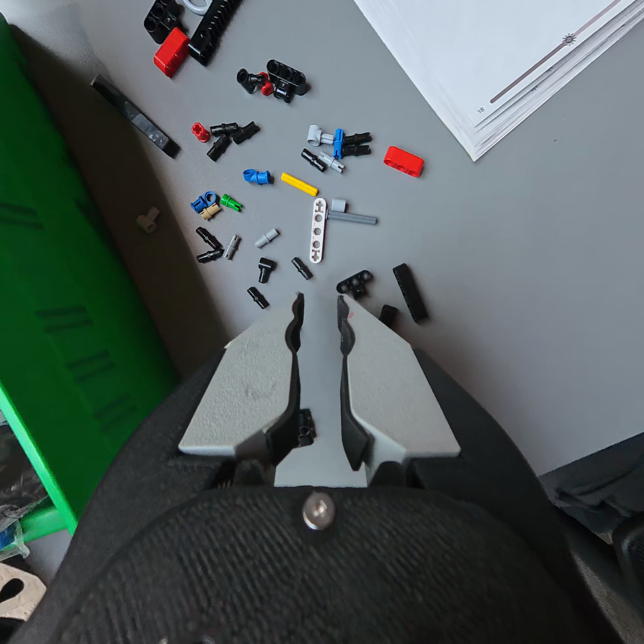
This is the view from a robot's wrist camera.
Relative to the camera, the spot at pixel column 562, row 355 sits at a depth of 18.5 centimeters.
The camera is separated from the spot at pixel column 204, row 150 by 16.6 centimeters.
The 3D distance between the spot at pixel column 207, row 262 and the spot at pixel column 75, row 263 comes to 6.4 centimeters.
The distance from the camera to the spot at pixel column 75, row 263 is 13.5 centimeters.
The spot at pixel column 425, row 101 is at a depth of 16.1 centimeters.
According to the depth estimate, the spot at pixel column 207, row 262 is 17.7 centimeters from the camera.
